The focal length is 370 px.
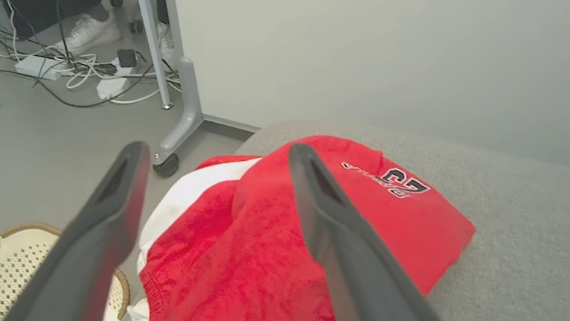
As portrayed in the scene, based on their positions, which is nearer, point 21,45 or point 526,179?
point 526,179

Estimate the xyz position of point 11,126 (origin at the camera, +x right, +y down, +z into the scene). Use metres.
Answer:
(-0.895, -0.107, 1.073)

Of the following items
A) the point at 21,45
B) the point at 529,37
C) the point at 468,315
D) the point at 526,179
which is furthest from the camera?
the point at 21,45

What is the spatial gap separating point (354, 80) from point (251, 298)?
0.600 metres

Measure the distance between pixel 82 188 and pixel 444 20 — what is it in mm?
872

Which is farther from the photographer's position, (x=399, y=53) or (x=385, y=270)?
(x=399, y=53)

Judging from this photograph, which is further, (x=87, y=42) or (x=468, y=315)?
(x=87, y=42)

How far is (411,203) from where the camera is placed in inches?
10.67

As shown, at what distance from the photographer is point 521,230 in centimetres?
34.9

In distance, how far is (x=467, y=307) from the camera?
0.966 ft

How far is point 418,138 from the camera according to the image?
463mm

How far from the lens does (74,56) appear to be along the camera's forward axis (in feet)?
4.344

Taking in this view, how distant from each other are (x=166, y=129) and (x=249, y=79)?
0.346 metres

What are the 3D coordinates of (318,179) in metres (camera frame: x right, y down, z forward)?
(0.008, 0.004, 0.090)

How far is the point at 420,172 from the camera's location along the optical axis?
1.338ft

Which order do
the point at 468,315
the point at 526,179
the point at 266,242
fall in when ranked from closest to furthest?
the point at 266,242 < the point at 468,315 < the point at 526,179

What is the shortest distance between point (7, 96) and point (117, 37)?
0.490 m

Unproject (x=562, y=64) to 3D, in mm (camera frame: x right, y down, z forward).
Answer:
(416, -146, 598)

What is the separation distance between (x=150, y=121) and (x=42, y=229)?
526 mm

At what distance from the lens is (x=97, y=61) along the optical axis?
129.4cm

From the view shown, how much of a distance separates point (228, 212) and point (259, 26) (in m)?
0.578

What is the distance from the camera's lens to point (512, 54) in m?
0.615

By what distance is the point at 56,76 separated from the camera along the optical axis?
4.170 ft
